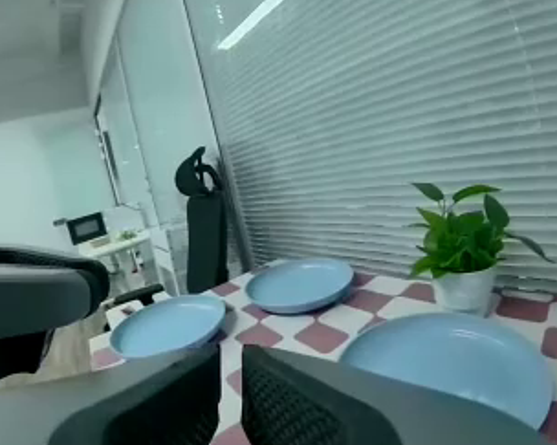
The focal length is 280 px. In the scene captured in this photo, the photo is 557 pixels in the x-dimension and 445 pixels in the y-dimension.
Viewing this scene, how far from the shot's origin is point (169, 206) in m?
1.656

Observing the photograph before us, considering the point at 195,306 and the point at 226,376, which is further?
the point at 195,306

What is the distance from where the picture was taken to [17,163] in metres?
2.619

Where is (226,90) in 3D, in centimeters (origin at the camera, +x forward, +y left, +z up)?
(91.9, 17.7, 47.6)

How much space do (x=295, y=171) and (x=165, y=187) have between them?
1.106m

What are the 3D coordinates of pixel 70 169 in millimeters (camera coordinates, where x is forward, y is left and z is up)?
(3062, 2805, 713)

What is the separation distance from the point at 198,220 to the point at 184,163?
0.251 m

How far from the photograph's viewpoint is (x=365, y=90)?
57.3cm

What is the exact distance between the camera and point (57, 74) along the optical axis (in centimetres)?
286.9

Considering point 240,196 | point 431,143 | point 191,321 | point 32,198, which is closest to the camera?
point 431,143

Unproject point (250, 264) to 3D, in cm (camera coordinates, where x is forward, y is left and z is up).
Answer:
(113.2, 11.4, -17.5)

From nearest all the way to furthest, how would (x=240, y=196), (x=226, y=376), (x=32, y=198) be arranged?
(x=226, y=376)
(x=240, y=196)
(x=32, y=198)

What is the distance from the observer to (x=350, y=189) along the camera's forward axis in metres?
0.686

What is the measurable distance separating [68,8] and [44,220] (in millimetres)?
2658

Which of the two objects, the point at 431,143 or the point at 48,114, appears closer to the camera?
the point at 431,143

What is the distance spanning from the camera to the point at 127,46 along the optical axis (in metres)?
1.539

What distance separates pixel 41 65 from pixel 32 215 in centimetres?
221.8

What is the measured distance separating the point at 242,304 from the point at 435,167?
50.9 cm

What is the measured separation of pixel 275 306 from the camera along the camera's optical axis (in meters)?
0.552

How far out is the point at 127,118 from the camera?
6.179 feet

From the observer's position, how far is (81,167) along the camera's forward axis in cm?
315.6

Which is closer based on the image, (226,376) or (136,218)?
(226,376)

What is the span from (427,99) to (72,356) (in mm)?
2576
